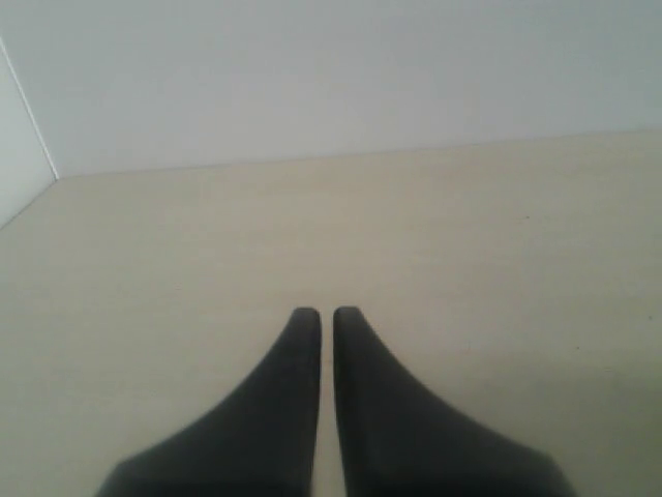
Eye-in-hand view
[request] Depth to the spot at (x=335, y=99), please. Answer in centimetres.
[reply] ~63 centimetres
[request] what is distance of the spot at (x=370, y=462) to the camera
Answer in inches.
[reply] ~2 inches
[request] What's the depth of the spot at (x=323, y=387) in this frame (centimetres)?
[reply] ~11 centimetres
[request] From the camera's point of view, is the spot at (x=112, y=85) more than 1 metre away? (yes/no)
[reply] no
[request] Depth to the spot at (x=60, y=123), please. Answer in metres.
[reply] ~0.66 metres
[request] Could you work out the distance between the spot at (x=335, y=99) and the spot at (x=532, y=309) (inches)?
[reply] ~14 inches
